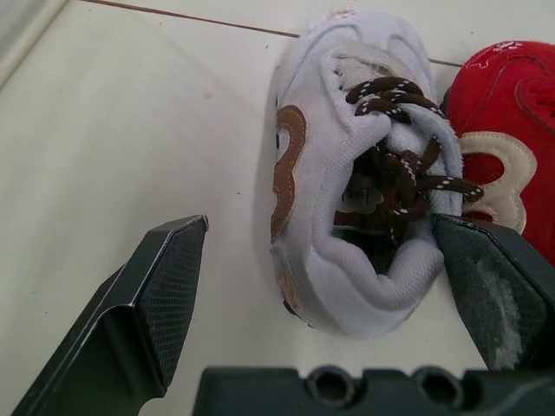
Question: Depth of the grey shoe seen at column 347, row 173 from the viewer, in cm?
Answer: Approx. 9.2cm

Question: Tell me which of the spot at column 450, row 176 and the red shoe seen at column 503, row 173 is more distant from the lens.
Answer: The red shoe seen at column 503, row 173

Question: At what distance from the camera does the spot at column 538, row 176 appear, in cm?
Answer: Approx. 11.5cm

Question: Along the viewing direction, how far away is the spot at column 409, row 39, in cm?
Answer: Approx. 13.8cm

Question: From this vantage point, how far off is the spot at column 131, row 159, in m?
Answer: Approx. 0.157m

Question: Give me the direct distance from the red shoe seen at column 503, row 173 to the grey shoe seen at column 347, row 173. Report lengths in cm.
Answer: Approx. 6.7cm

